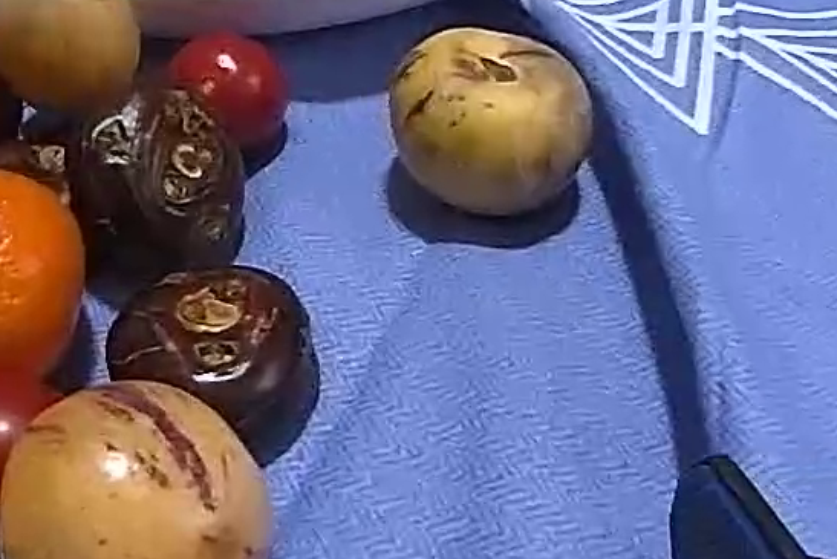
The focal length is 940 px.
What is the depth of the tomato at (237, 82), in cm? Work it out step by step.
Actual span ≈ 3.0 cm
Endpoints: (191, 39), (282, 124)
Span in pixels = √((282 - 191)² + (124 - 39)²) = 125 px
Distance = focal length · actual span / span in pixels = 940 · 3.0 / 125 = 22.6 cm
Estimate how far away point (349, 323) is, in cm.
19.5
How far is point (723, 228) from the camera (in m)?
0.194
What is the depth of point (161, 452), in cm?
13.0
